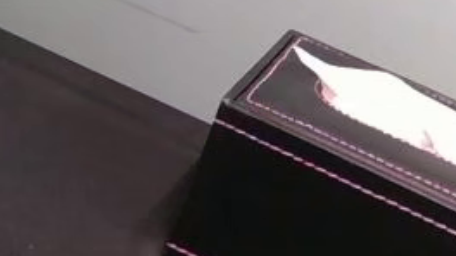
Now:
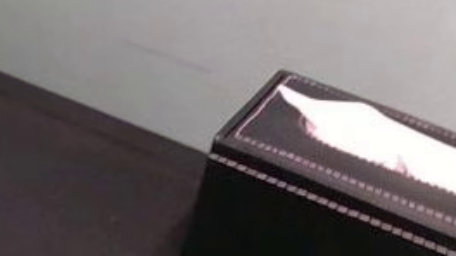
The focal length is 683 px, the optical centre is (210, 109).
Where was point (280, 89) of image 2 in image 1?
[294, 49]
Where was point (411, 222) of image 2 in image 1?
[445, 209]
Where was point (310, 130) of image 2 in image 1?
[327, 98]
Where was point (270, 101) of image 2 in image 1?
[282, 62]
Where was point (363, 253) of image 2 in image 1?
[386, 242]
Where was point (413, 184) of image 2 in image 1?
[444, 166]
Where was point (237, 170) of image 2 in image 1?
[248, 139]
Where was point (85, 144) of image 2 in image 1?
[64, 101]
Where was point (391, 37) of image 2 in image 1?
[395, 6]
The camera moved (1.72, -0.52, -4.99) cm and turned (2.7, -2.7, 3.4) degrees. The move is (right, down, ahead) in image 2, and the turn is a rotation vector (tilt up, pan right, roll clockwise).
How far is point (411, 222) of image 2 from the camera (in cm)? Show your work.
Same point in image 1: (445, 209)
Lens distortion: small
Corrected for the turn = (445, 209) rotated by (-2.7, 2.7, -3.4) degrees = (490, 229)
Disparity in x = 490 - 411 = 79 px
Pixels from centre = 490 - 210 = 280 px
Depth = (focal length × move right - pixels from centre × move ahead) / disparity = (683 × 1.72 - 280 × (-4.99)) / 79 = (1174.76 - (-1397.2)) / 79 = 2571.96 / 79 = 32.6 cm
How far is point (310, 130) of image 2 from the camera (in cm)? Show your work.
Same point in image 1: (327, 98)
Lens distortion: small
Corrected for the turn = (327, 98) rotated by (-2.7, 2.7, -3.4) degrees = (361, 122)
Disparity in x = 361 - 310 = 51 px
Pixels from centre = 361 - 210 = 151 px
Depth = (focal length × move right - pixels from centre × move ahead) / disparity = (683 × 1.72 - 151 × (-4.99)) / 51 = (1174.76 - (-753.49)) / 51 = 1928.25 / 51 = 37.8 cm
